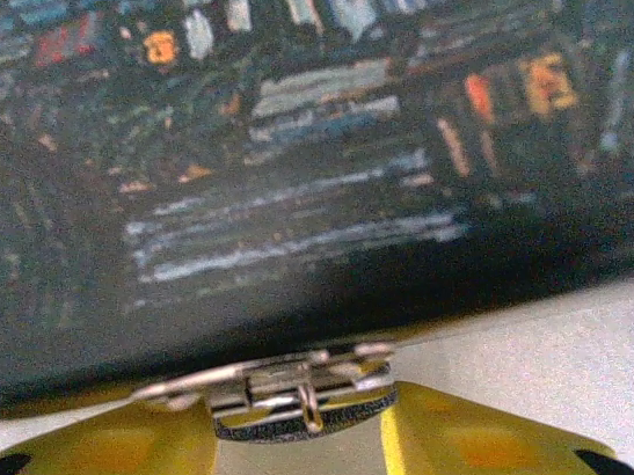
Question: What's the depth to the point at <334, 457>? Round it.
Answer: roughly 11cm

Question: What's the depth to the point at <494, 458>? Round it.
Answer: roughly 7cm

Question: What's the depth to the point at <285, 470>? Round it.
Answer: roughly 11cm

